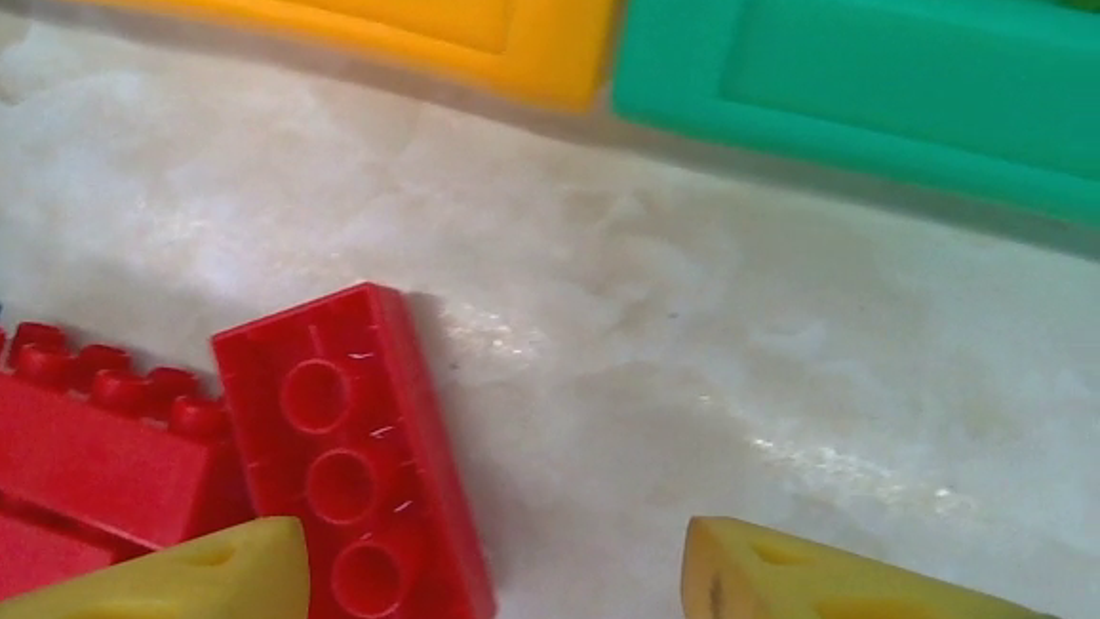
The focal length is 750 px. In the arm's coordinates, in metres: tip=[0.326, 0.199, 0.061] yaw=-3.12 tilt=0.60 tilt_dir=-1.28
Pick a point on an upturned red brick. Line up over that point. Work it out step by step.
Upturned red brick: at (354, 482)
Going straight down, the gripper lands at: (542, 488)
Gap right in the image ≈ -0.029 m
Gap up in the image ≈ 0.004 m
Image right, in the arm's axes = (cos(yaw), sin(yaw)) = (cos(-3.12), sin(-3.12)) = (-1.000, -0.022)
Image up, in the arm's axes = (-sin(yaw), cos(yaw)) = (0.022, -1.000)
Move = gap right × image right + gap up × image up = -0.029 × (-1.000, -0.022) + 0.004 × (0.022, -1.000) = (0.029, -0.003) m
Target = tip + move = (0.326, 0.199) + (0.029, -0.003) = (0.355, 0.196) m
Distance to move = √(0.029² + (-0.003)²) = 0.029 m
Lined up already (within 0.02 m)? 0.029 ≥ 0.02, so no
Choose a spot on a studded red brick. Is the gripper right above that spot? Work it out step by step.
Studded red brick: at (44, 446)
Going straight down, the gripper lands at: (542, 488)
Gap right in the image ≈ -0.082 m
Gap up in the image ≈ 0.010 m
Image right, in the arm's axes = (cos(yaw), sin(yaw)) = (cos(-3.12), sin(-3.12)) = (-1.000, -0.022)
Image up, in the arm's axes = (-sin(yaw), cos(yaw)) = (0.022, -1.000)
Move = gap right × image right + gap up × image up = -0.082 × (-1.000, -0.022) + 0.010 × (0.022, -1.000) = (0.082, -0.008) m
Target = tip + move = (0.326, 0.199) + (0.082, -0.008) = (0.408, 0.191) m
Distance to move = √(0.082² + (-0.008)²) = 0.082 m
Lined up (within 0.02 m)? 0.082 ≥ 0.02, so no
